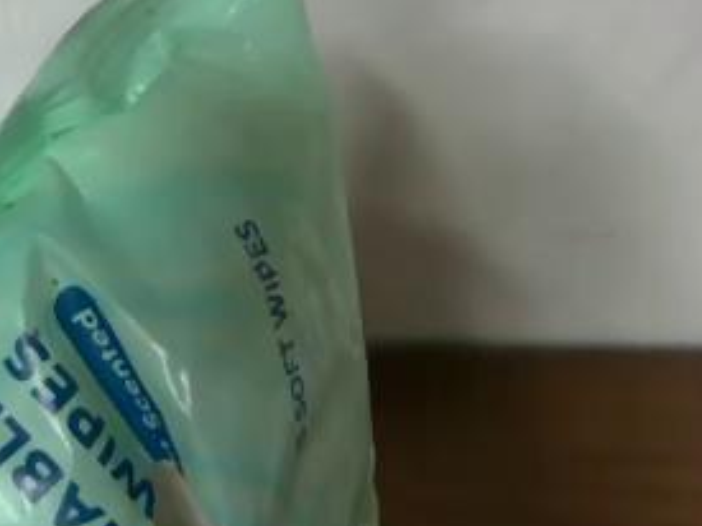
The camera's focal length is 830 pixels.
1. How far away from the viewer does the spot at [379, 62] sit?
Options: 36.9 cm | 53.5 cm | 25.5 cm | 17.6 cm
17.6 cm
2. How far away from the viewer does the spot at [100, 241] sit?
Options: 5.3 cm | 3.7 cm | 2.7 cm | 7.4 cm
7.4 cm
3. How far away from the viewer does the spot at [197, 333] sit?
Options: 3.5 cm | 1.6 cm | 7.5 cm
7.5 cm
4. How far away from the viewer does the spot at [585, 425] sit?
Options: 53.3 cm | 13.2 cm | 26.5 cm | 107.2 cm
26.5 cm
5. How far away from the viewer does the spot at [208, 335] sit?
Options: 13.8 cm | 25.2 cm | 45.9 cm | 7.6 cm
7.6 cm
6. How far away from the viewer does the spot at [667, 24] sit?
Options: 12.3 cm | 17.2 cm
17.2 cm
